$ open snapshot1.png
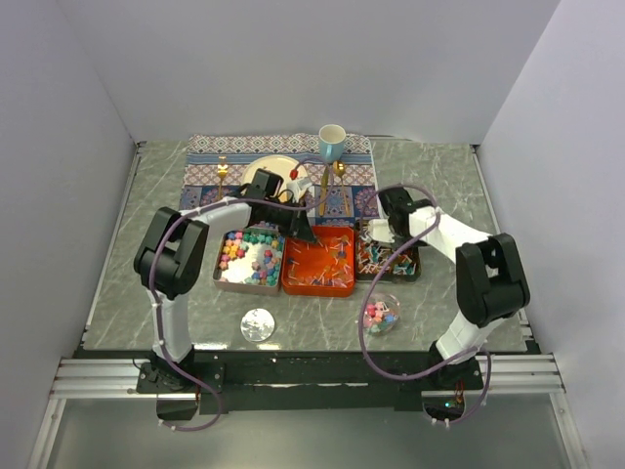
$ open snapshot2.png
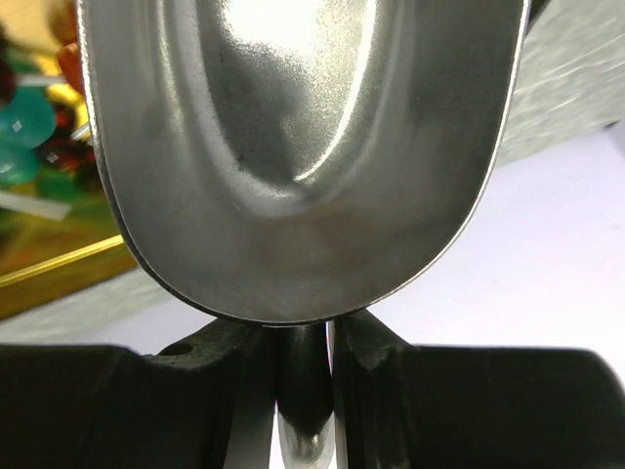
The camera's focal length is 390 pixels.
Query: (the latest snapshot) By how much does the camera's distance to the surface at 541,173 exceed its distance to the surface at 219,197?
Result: About 34.8 cm.
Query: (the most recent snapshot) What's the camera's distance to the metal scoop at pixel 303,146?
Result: I'd estimate 12.1 cm.
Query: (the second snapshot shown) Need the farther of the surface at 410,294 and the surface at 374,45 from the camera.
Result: It's the surface at 410,294.
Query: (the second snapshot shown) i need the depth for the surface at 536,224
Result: About 43.8 cm from the camera.
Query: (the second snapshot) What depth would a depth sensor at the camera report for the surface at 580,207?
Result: 44.3 cm or so.
